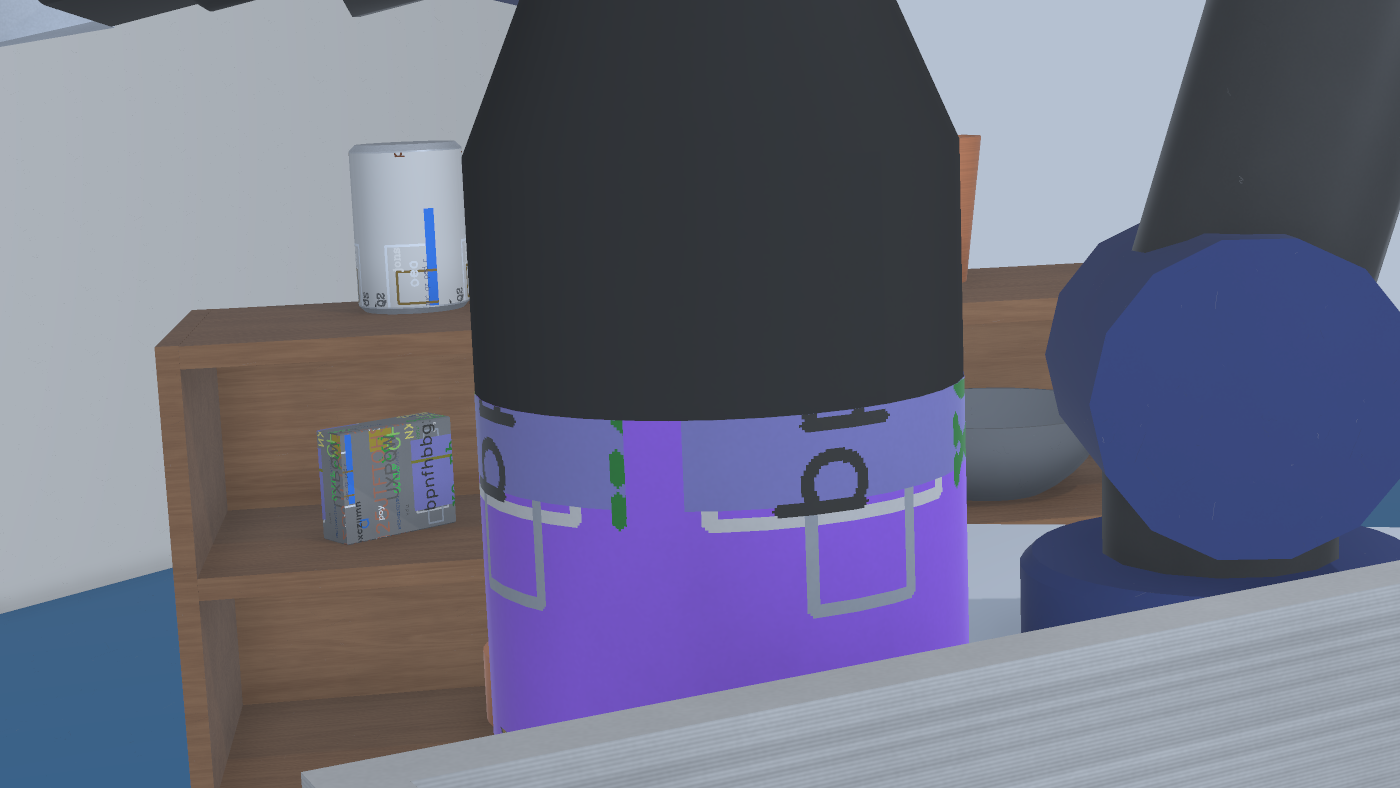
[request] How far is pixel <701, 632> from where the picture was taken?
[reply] Approximately 0.279 meters.
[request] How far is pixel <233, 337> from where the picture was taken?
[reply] Approximately 1.216 meters.
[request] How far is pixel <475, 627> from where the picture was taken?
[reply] Approximately 1.436 meters.
